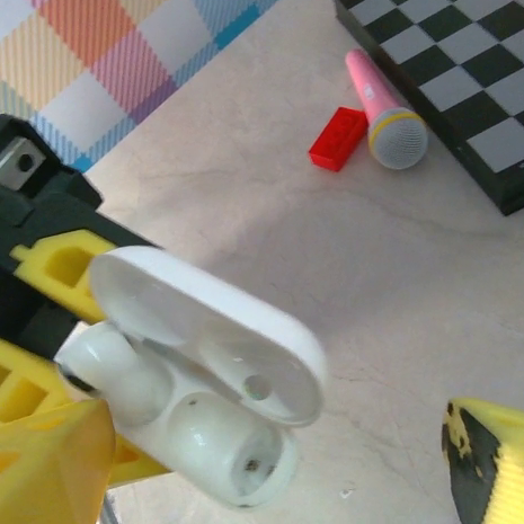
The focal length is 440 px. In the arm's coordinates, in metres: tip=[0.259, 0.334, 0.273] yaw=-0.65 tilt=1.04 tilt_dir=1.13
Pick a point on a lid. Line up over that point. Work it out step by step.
Lid: at (160, 299)
Spot straight below the gripper: (276, 422)
Gap right in the image ≈ -0.019 m
Gap up in the image ≈ 0.023 m
Image right, in the arm's axes = (cos(yaw), sin(yaw)) = (cos(-0.65), sin(-0.65)) = (0.796, -0.605)
Image up, in the arm's axes = (-sin(yaw), cos(yaw)) = (0.605, 0.796)
Move = gap right × image right + gap up × image up = -0.019 × (0.796, -0.605) + 0.023 × (0.605, 0.796) = (-0.001, 0.030) m
Target = tip + move = (0.259, 0.334) + (-0.001, 0.030) = (0.258, 0.364) m
Distance to move = √((-0.001)² + 0.030²) = 0.030 m
Lined up to begin with (within 0.02 m)? 0.030 ≥ 0.02, so no
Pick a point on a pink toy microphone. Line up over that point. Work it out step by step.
Pink toy microphone: at (396, 130)
Spot straight below the gripper: (276, 422)
Gap right in the image ≈ 0.043 m
Gap up in the image ≈ 0.277 m
Image right, in the arm's axes = (cos(yaw), sin(yaw)) = (cos(-0.65), sin(-0.65)) = (0.796, -0.605)
Image up, in the arm's axes = (-sin(yaw), cos(yaw)) = (0.605, 0.796)
Move = gap right × image right + gap up × image up = 0.043 × (0.796, -0.605) + 0.277 × (0.605, 0.796) = (0.202, 0.194) m
Target = tip + move = (0.259, 0.334) + (0.202, 0.194) = (0.461, 0.528) m
Distance to move = √(0.202² + 0.194²) = 0.280 m
Lined up to begin with (within 0.02 m)? 0.280 ≥ 0.02, so no
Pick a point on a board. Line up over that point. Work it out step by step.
Board: at (516, 70)
Spot straight below the gripper: (276, 422)
Gap right in the image ≈ 0.150 m
Gap up in the image ≈ 0.311 m
Image right, in the arm's axes = (cos(yaw), sin(yaw)) = (cos(-0.65), sin(-0.65)) = (0.796, -0.605)
Image up, in the arm's axes = (-sin(yaw), cos(yaw)) = (0.605, 0.796)
Move = gap right × image right + gap up × image up = 0.150 × (0.796, -0.605) + 0.311 × (0.605, 0.796) = (0.308, 0.157) m
Target = tip + move = (0.259, 0.334) + (0.308, 0.157) = (0.567, 0.491) m
Distance to move = √(0.308² + 0.157²) = 0.346 m
Lined up to begin with (within 0.02 m)? 0.346 ≥ 0.02, so no
